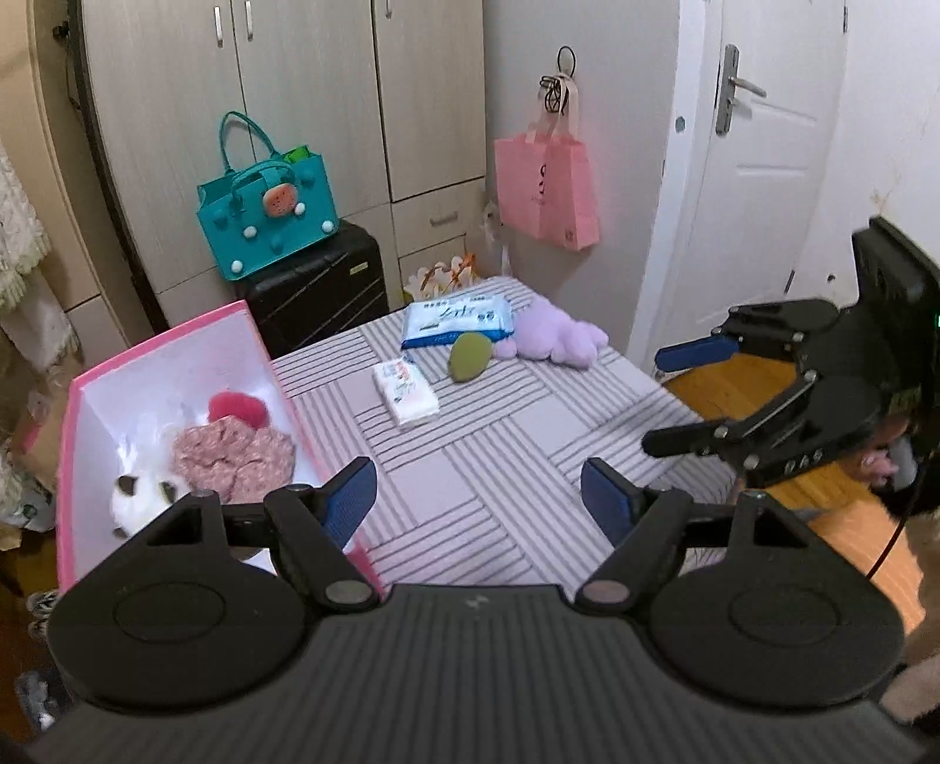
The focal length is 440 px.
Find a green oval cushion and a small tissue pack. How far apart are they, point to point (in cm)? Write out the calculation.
Green oval cushion: at (470, 356), depth ~ 43.9 cm
Small tissue pack: at (406, 391), depth ~ 40.6 cm
Offset across the image ~ 6.9 cm
Depth offset = 43.9 - 40.6 = 3.3 cm
Total distance = sqrt(offset across the image**2 + depth offset**2) = sqrt(6.9**2 + 3.3**2) = 7.6 cm
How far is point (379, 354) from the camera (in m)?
0.479
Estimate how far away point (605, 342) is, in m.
0.445
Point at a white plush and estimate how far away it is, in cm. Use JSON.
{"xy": [141, 494], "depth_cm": 24.6}
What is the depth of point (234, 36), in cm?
66.2
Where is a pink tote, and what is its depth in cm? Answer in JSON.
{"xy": [547, 188], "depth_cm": 103.0}
